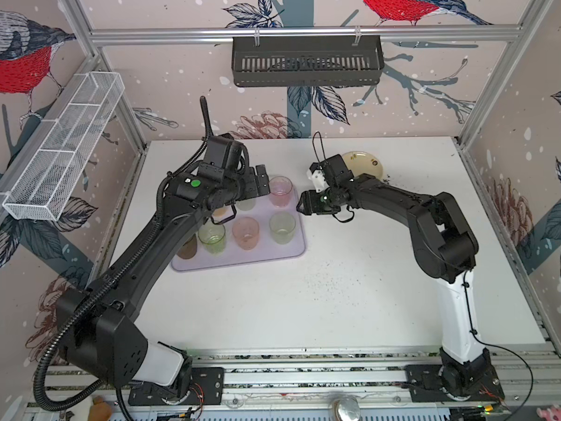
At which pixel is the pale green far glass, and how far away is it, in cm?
(282, 225), 99.2 cm
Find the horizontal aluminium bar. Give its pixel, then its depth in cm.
(98, 35), 93.6 cm
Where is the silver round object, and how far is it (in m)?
(345, 417), 0.620 m
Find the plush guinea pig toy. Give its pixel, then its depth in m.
(82, 420), 0.685 m
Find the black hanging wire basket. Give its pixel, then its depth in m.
(285, 61), 1.074 m
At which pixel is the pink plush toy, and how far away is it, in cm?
(560, 418), 68.2 cm
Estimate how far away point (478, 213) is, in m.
1.042
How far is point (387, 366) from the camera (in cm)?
78.0
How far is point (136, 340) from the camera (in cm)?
43.8
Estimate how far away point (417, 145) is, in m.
1.229
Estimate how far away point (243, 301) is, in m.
0.883
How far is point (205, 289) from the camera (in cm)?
89.8
